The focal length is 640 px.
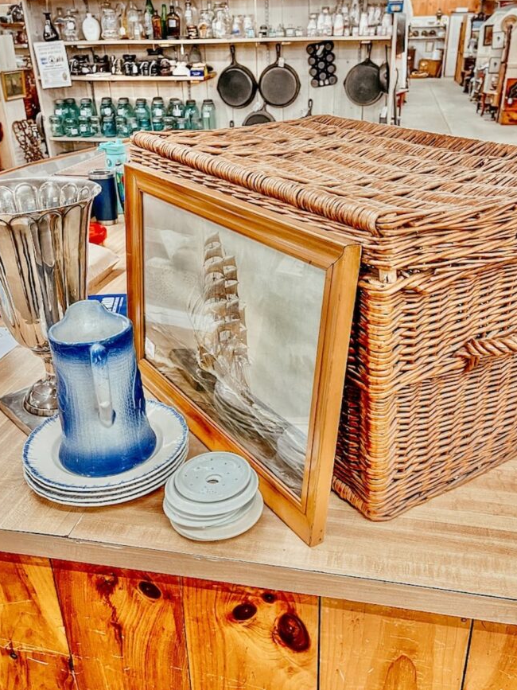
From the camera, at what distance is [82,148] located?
5.61m

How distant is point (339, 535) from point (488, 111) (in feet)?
39.2

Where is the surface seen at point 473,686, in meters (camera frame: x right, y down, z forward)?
(0.27, 0.42, 0.80)

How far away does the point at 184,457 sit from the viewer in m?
0.90

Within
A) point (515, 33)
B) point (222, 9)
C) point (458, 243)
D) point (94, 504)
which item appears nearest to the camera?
point (458, 243)

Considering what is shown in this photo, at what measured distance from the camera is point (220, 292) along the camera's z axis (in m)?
0.89

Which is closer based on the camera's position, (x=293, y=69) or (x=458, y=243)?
(x=458, y=243)

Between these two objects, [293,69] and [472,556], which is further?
[293,69]

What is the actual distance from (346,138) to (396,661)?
81 centimetres

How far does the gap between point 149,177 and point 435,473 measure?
2.02ft

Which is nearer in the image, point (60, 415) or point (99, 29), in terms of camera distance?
point (60, 415)

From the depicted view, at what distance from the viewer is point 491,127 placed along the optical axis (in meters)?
9.95

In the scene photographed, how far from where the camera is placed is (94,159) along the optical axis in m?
2.61

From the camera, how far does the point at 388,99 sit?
187 inches

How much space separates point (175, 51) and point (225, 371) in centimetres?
487

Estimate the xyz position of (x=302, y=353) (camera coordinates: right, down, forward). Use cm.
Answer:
(5, 1, 74)

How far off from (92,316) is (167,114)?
187 inches

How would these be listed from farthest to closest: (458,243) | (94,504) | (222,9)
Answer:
(222,9) > (94,504) > (458,243)

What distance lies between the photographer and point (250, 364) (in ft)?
2.80

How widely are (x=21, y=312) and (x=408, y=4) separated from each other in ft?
20.1

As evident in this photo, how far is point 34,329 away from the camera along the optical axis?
1.00 metres

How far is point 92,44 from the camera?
16.8 feet

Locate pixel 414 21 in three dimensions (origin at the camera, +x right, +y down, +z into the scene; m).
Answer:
(4.55, -9.42, 18.42)
